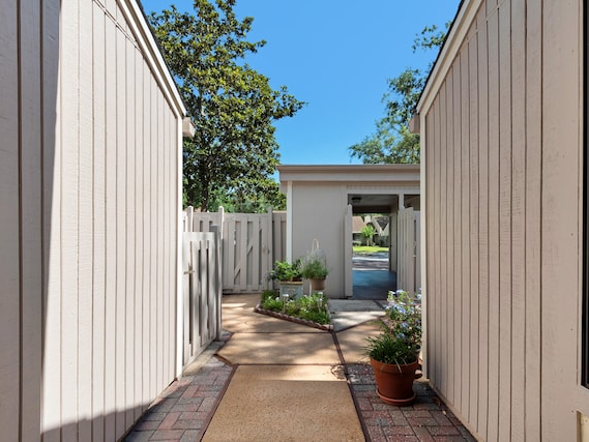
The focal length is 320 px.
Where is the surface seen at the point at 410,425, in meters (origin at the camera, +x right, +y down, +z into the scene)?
(0.80, 1.41, 2.17)

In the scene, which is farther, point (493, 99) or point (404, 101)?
point (404, 101)

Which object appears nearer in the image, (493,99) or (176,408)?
(493,99)

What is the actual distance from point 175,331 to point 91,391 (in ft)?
4.20

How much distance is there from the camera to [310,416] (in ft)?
7.60

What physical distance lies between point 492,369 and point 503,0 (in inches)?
82.5

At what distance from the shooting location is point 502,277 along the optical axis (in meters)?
1.75

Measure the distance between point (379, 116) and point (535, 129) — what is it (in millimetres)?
20489

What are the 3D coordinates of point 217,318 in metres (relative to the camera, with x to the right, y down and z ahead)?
(-0.98, 1.25, 4.14)

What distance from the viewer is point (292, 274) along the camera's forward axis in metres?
5.59

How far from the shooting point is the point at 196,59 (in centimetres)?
1214

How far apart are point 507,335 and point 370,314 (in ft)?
12.2

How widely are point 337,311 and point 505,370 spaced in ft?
12.9

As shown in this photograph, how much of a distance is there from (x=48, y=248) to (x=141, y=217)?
98cm

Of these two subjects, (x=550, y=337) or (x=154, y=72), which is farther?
(x=154, y=72)

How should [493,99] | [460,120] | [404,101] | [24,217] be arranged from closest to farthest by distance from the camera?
[24,217] < [493,99] < [460,120] < [404,101]

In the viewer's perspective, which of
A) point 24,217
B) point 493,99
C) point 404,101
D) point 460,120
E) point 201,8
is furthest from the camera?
point 404,101

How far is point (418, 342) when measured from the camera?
320 centimetres

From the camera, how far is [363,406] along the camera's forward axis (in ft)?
8.00

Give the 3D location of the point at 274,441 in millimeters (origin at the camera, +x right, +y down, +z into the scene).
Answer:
(-123, 1414, 2051)

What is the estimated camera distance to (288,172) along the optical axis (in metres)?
6.50

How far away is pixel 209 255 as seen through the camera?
154 inches

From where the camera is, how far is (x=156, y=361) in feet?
8.40
